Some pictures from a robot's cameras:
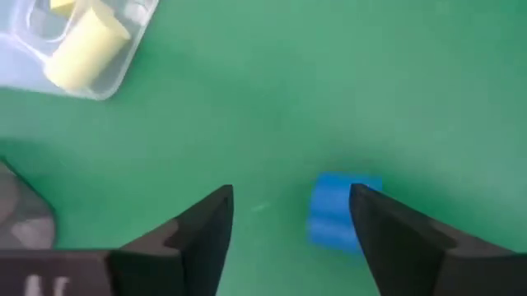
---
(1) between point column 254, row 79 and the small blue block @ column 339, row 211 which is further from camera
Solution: point column 254, row 79
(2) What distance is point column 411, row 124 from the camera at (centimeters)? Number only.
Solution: 13.3
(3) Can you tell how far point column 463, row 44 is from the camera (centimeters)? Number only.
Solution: 12.6
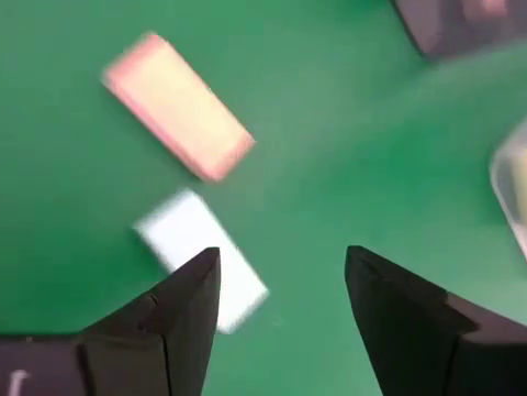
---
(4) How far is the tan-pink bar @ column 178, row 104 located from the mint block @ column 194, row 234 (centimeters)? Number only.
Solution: 5.9
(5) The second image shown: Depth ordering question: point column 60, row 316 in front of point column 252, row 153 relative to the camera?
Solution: Yes.
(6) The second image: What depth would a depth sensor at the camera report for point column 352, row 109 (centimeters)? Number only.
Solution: 22.9
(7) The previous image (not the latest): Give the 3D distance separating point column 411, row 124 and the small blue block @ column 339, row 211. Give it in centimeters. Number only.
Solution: 5.8
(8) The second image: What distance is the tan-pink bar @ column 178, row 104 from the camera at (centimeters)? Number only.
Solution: 16.2
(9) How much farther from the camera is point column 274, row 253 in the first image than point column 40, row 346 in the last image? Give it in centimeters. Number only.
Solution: 12.2
